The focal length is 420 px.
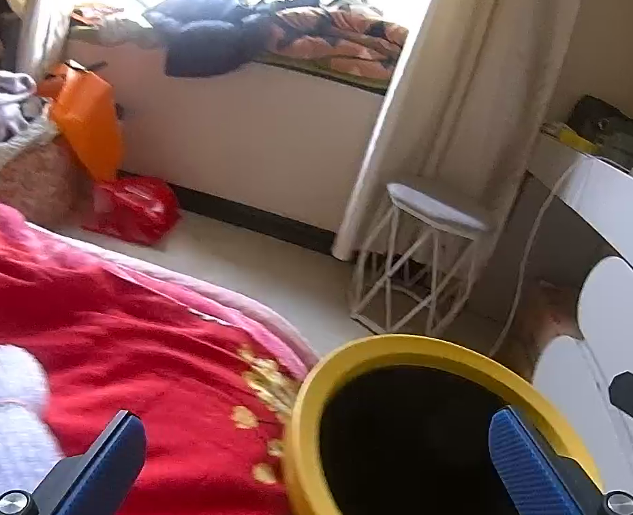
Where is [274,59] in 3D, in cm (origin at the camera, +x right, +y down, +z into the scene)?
(-14.4, -69.6, 135.4)

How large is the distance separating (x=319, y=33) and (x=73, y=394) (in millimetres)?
1387

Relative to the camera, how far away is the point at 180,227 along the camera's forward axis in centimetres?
154.9

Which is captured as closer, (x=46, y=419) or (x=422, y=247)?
(x=46, y=419)

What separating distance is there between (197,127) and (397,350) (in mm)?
1395

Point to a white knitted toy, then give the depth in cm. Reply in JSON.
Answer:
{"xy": [6, 448], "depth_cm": 13.2}

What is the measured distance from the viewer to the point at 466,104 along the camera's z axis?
1231mm

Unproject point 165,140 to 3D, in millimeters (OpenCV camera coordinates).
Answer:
(-593, -472, 1548)

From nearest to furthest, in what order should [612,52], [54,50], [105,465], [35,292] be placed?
[105,465], [35,292], [612,52], [54,50]

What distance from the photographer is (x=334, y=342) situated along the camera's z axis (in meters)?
1.192

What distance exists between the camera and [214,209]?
1653mm

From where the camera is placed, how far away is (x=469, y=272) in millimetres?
1164

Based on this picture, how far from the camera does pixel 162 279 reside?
0.385 meters

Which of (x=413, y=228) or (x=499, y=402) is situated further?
(x=413, y=228)

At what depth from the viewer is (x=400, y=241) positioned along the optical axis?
1.257 m

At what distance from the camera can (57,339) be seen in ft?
0.893

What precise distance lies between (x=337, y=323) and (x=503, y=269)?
660mm

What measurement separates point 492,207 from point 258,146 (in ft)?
2.822

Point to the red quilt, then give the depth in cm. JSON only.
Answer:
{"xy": [122, 332], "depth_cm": 29.8}
